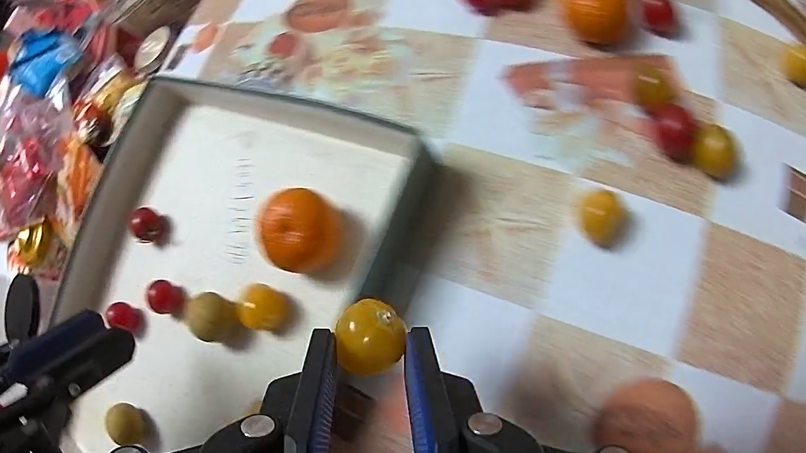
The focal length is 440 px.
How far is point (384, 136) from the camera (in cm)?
19.7
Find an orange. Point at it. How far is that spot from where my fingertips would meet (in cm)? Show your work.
Where the fingertips would meet: at (371, 354), depth ≈ 12.9 cm
Orange: at (298, 225), depth ≈ 18.6 cm
Forward = object depth − fingertip depth = 18.6 − 12.9 = 5.7 cm
Right of the fingertips ≈ -3.1 cm
Down from the fingertips ≈ -4.0 cm
Distance = √(forward² + right² + down²) = √(5.7² + (-3.1)² + (-4.0)²) = 7.6 cm
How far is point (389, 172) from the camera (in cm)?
21.2
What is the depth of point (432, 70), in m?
0.219
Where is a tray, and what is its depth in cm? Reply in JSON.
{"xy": [203, 151], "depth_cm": 26.5}
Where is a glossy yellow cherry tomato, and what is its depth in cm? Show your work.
Location: (368, 330)
Edges: (367, 299), (374, 374)
Size in the image = √((374 − 367)² + (374 − 299)²) = 75 px
Real size ≈ 2.2 cm
Distance from the camera = focal length × real size / size in the image = 440 × 2.2 / 75 = 12.9 cm
